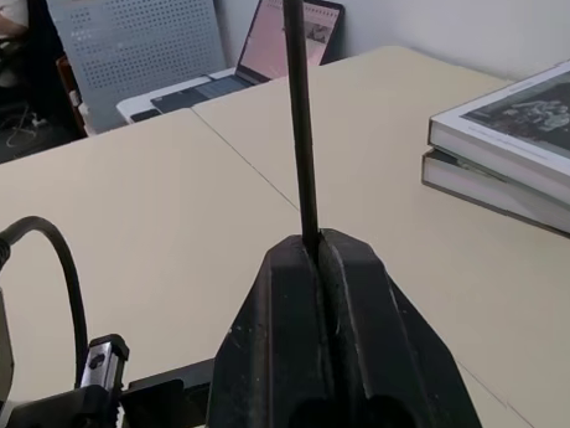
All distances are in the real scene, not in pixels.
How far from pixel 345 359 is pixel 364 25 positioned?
0.922m

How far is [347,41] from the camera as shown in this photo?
962mm

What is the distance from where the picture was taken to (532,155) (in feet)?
1.307

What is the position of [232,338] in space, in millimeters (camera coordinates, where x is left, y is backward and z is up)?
(8, -70, -18)

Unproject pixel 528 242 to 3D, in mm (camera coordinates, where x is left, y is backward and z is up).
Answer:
(-201, -411, -23)

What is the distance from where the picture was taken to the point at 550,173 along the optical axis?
386 millimetres

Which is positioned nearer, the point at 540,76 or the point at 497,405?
the point at 497,405

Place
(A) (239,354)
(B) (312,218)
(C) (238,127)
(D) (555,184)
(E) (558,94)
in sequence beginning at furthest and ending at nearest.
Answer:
(C) (238,127) → (E) (558,94) → (D) (555,184) → (B) (312,218) → (A) (239,354)

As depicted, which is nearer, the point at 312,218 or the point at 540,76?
the point at 312,218

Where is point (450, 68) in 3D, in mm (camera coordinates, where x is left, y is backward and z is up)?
(-244, -725, 214)

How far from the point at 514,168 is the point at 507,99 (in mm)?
109

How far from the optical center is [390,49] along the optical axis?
0.831 m

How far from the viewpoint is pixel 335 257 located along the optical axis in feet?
0.269

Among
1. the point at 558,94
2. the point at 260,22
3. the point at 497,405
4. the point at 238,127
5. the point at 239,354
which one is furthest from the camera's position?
the point at 260,22

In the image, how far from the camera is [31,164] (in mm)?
639

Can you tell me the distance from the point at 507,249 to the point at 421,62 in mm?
440

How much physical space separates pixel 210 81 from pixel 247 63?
0.104 m

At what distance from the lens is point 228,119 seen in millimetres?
689

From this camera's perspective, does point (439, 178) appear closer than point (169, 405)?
No

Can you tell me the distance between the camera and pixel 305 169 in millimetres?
94

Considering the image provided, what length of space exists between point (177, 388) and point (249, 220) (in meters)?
0.328

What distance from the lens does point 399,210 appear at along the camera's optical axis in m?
0.467

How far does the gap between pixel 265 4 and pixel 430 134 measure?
79.2cm
